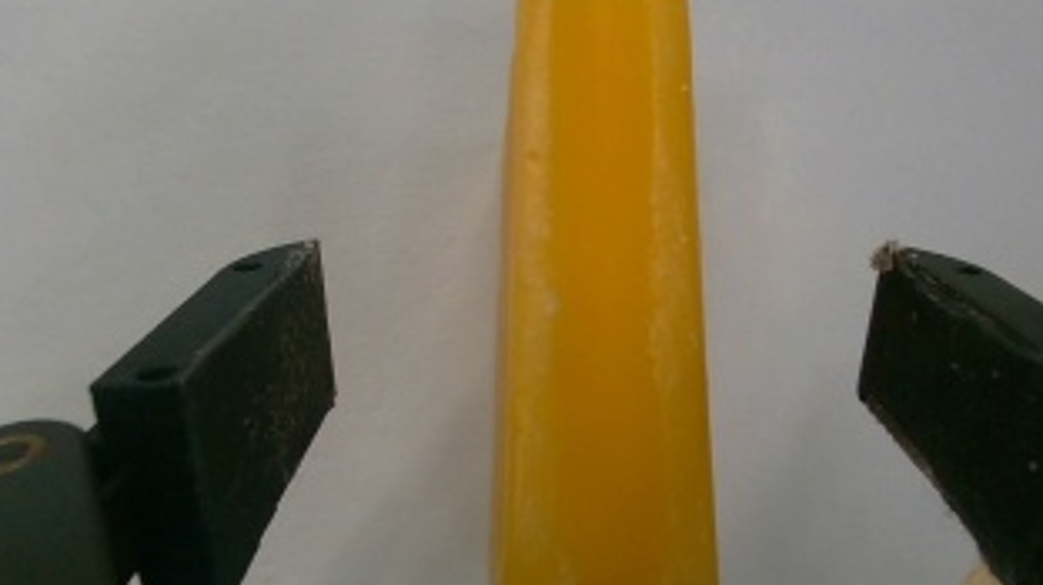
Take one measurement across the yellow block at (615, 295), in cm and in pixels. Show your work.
Real span: about 2.9 cm
Edges: (503, 295), (700, 295)
Apparent span = 700 - 503 = 197 px
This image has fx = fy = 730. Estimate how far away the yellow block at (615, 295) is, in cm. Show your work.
Depth = focal length * real span / apparent span = 730 * 2.9 / 197 = 10.7 cm
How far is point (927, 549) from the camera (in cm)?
16.9
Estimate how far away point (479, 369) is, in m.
0.17
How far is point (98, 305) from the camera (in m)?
0.17
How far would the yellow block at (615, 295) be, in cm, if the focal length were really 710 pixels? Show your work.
Depth = focal length * real span / apparent span = 710 * 2.9 / 197 = 10.5 cm
